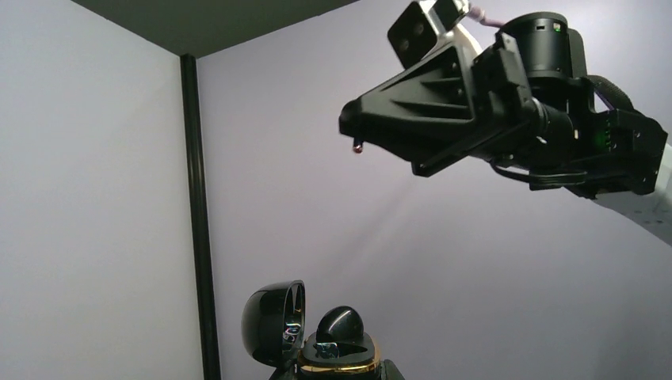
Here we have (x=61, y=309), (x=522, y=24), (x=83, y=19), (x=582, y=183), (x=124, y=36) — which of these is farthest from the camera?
(x=124, y=36)

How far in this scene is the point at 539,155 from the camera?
0.873 ft

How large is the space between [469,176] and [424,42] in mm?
437

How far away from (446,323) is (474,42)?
54.8 centimetres

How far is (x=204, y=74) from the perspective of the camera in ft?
2.981

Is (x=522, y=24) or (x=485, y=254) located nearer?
(x=522, y=24)

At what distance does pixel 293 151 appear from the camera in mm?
795

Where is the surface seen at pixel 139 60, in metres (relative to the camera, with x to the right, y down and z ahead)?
(-0.459, -0.304, 0.785)

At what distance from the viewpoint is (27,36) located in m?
0.585

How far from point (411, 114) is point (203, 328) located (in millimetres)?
827

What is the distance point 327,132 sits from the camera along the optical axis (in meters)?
0.766

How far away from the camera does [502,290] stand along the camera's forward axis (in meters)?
0.621

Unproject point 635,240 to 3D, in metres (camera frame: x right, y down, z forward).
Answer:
(0.481, 0.077, 0.552)

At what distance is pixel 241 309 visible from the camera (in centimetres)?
83.6

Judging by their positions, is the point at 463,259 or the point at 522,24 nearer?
the point at 522,24

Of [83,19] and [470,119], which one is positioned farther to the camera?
[83,19]

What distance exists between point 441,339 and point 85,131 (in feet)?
2.588

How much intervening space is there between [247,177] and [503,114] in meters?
0.713

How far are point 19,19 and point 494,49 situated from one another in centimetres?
75.9

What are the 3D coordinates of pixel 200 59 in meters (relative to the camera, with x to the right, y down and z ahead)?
(-0.372, -0.356, 0.918)

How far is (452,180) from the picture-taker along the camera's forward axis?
2.176ft

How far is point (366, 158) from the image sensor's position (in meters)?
0.729

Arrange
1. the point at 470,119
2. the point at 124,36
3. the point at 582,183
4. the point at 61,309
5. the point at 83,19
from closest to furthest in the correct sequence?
the point at 470,119, the point at 582,183, the point at 61,309, the point at 83,19, the point at 124,36
